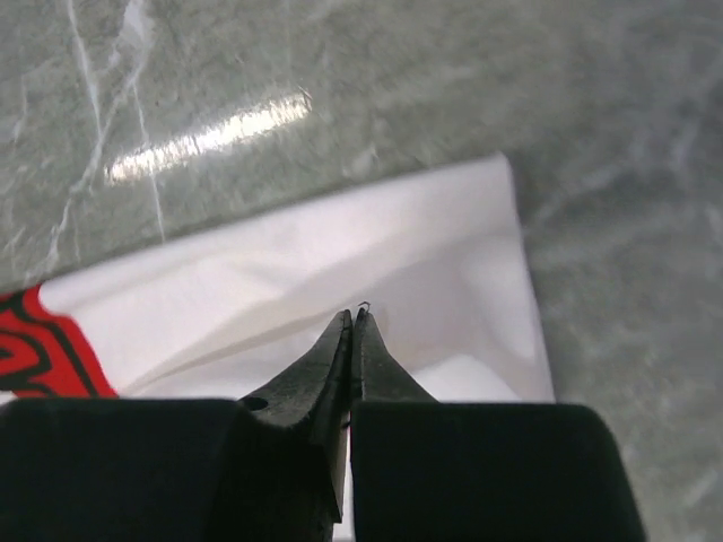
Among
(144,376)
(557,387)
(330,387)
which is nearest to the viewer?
(330,387)

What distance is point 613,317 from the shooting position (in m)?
0.196

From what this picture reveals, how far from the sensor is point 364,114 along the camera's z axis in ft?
0.581

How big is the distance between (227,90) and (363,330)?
0.119 metres

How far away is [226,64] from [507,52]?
10.9 cm

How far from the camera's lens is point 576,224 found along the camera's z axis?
0.183 metres

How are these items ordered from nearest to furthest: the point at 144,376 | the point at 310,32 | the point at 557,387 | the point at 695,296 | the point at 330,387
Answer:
1. the point at 330,387
2. the point at 310,32
3. the point at 695,296
4. the point at 557,387
5. the point at 144,376

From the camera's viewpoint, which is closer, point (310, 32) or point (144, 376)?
point (310, 32)

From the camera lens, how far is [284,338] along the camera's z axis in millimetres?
219

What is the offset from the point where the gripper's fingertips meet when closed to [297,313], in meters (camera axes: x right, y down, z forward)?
(-0.030, 0.003, 0.064)

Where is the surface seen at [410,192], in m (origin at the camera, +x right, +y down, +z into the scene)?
(0.017, -0.032, 0.186)

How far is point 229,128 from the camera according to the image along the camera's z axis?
0.606 ft

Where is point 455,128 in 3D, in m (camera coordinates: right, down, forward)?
(0.034, -0.056, 0.175)

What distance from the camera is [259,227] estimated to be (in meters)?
0.197

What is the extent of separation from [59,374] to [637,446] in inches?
12.05

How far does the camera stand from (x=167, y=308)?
8.63 inches

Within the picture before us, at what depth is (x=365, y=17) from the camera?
0.540 feet

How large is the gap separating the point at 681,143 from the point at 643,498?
18.2 centimetres

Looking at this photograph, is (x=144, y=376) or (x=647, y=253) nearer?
(x=647, y=253)

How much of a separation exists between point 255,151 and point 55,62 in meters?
0.091

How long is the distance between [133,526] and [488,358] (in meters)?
0.195

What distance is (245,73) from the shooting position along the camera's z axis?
0.176m

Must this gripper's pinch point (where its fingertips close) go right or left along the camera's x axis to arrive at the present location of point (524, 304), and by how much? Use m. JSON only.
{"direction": "right", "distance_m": 0.074}

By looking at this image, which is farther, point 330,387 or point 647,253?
point 647,253

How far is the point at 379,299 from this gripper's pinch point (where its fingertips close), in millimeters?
58

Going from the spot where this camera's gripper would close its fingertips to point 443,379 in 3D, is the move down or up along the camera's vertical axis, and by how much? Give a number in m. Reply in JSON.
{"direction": "down", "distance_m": 0.035}

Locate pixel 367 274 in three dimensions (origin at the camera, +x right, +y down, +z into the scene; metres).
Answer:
(-0.001, 0.002, 0.202)
